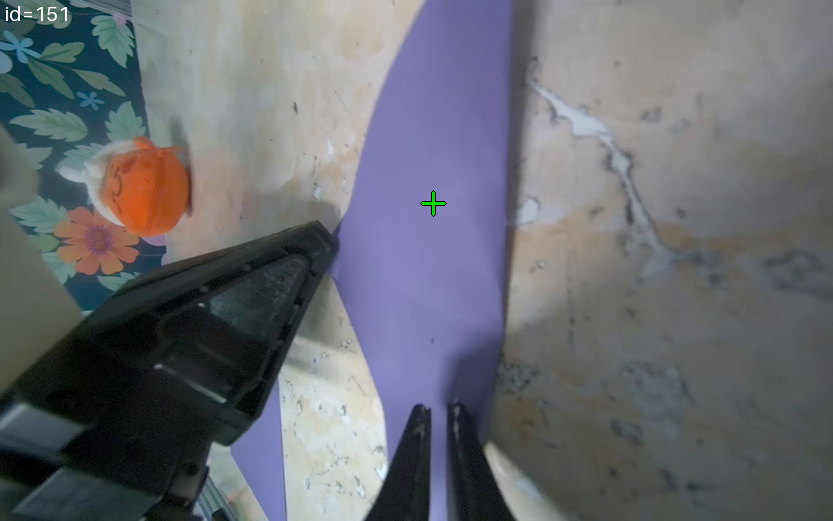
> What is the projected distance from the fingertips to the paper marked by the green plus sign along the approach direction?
around 3.3 cm
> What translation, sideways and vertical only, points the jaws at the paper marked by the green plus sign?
right: 0.0 cm / up: 5.8 cm
